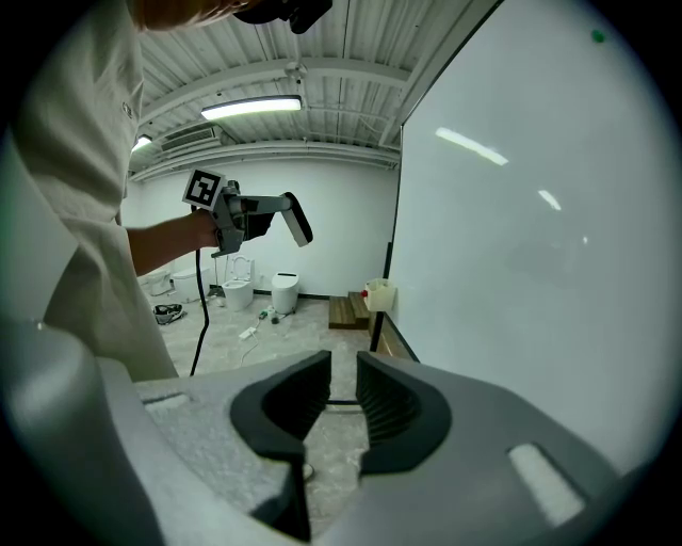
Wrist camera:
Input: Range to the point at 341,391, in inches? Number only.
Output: 44.3
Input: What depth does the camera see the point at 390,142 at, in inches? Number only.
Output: 78.8
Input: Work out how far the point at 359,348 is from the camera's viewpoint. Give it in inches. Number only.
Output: 67.4
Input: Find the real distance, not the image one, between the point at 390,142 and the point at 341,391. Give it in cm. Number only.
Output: 317.1
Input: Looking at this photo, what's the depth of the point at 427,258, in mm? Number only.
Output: 419
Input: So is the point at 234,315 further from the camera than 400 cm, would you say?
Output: No.
